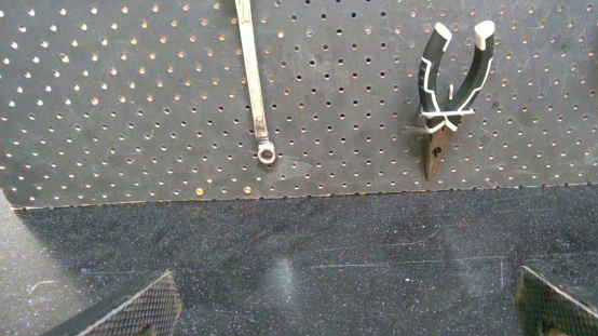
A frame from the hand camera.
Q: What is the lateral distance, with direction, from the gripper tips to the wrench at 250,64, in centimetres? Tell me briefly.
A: Looks like 9.4 centimeters left.
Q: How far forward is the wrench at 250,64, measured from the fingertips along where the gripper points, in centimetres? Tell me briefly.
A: Around 24.3 centimeters forward.
